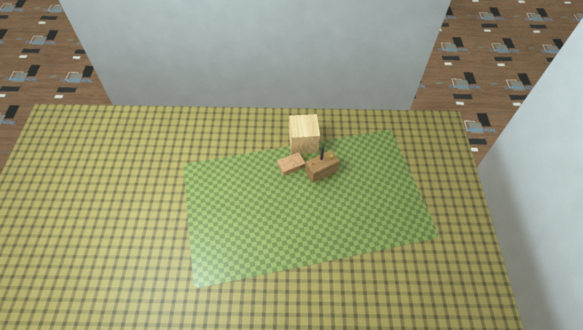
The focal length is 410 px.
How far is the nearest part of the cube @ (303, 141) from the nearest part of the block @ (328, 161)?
3 cm
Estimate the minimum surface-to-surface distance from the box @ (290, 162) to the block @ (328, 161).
1 cm
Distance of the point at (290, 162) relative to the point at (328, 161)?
9 cm
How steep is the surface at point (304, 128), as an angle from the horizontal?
0°
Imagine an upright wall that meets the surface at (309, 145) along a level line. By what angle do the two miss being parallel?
0°
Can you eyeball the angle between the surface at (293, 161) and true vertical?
90°
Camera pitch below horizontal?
56°
